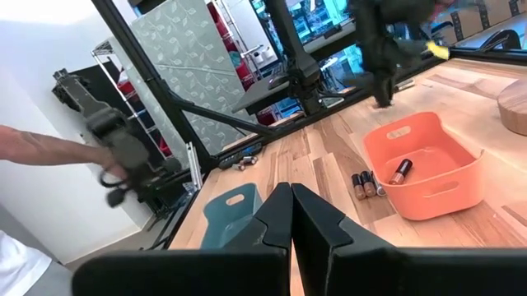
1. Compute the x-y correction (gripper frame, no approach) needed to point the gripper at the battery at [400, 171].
It's 17.0 centimeters right and 9.8 centimeters down.
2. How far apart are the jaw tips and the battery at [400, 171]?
Estimated at 30.2 centimeters.
